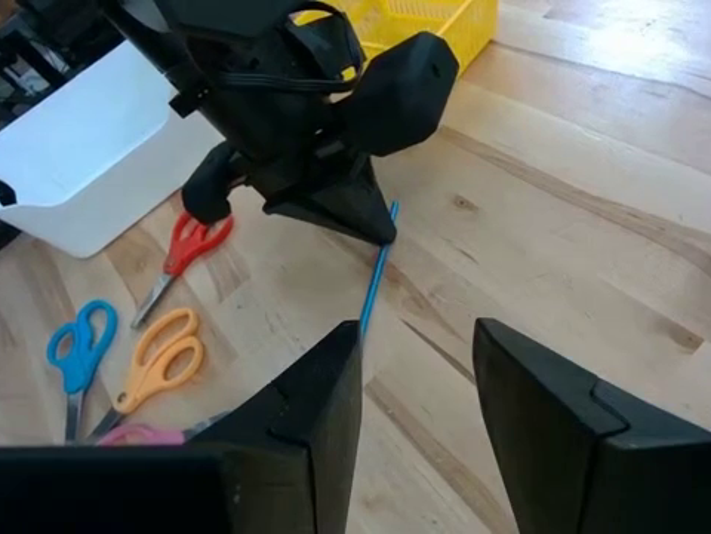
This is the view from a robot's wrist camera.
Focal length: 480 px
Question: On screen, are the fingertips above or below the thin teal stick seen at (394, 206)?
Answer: below

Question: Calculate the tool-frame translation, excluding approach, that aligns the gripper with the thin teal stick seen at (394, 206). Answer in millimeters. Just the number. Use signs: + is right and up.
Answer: (-2, -26)

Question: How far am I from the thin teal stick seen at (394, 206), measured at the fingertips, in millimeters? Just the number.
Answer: 235

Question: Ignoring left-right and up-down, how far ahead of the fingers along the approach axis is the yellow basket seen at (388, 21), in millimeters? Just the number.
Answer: 411

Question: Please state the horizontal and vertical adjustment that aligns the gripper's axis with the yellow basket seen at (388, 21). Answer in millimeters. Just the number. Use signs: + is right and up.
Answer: (-4, 109)

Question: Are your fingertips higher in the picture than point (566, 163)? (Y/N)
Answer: N

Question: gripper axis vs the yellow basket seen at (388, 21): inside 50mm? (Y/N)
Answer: N

